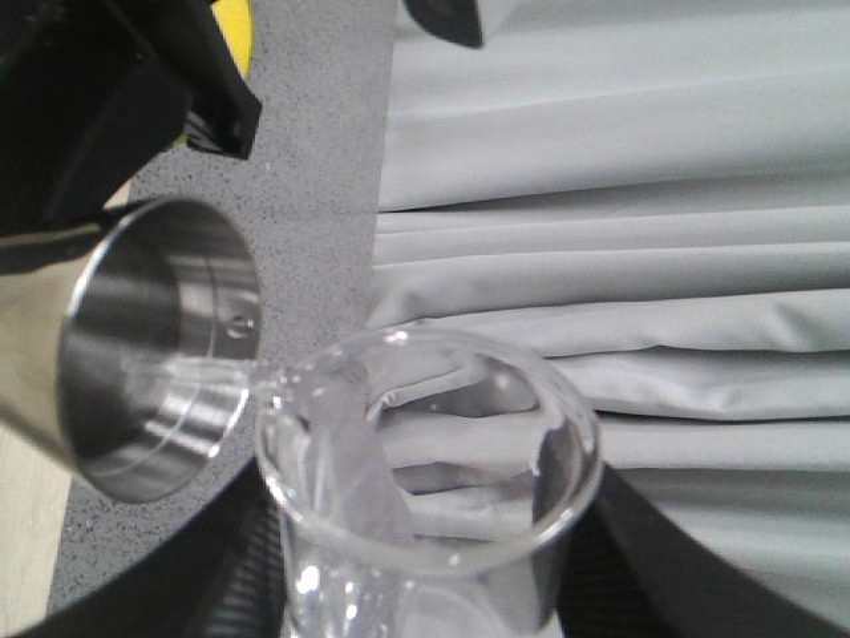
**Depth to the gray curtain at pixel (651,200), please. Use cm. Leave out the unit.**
60

